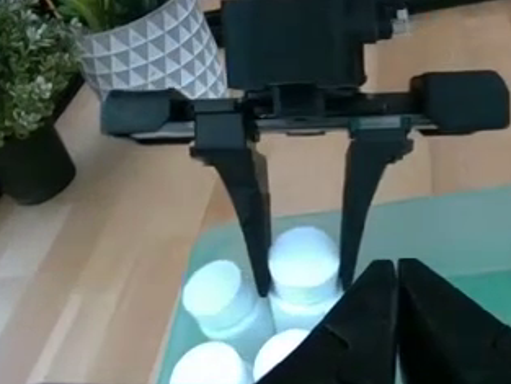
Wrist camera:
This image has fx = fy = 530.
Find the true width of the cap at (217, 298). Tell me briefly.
Just about 1.3 inches.
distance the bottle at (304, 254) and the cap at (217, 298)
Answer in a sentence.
The distance is about 2.4 inches.
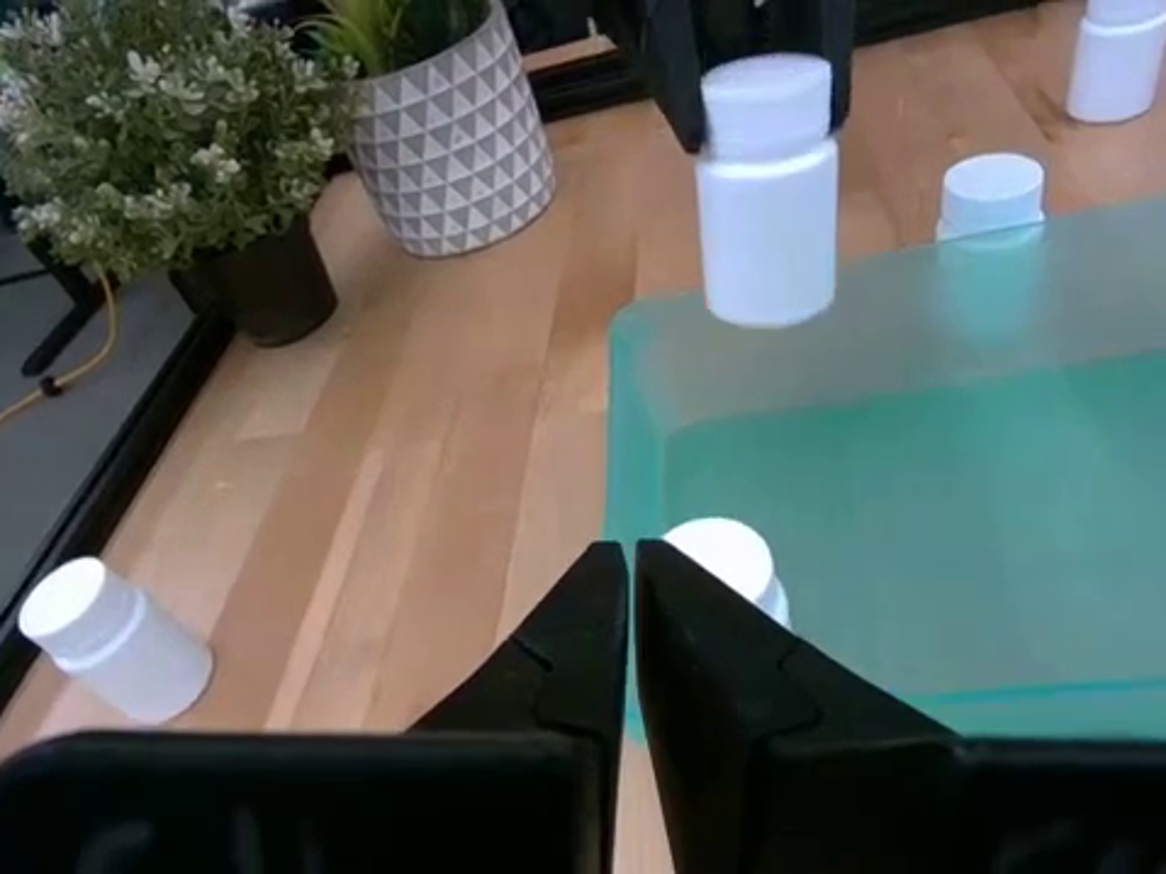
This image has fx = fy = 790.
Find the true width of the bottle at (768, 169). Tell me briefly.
Just about 1.5 inches.
